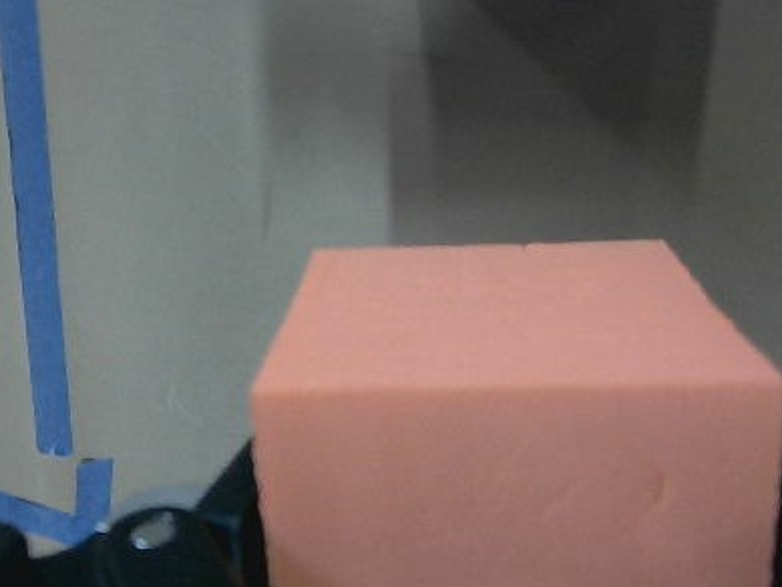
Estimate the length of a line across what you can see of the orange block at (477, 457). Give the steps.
Real span ≈ 6.3 cm
Opposite edges: (256, 457), (778, 457)
Span in the image = 778 - 256 = 522 px
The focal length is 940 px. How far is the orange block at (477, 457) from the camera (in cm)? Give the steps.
Distance from the camera = focal length * real span / span in the image = 940 * 6.3 / 522 = 11.3 cm
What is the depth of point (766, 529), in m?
0.115
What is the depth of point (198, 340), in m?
0.244
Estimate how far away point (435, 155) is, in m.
0.227
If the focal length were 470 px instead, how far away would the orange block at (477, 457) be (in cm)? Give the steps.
Distance from the camera = focal length * real span / span in the image = 470 * 6.3 / 522 = 5.7 cm
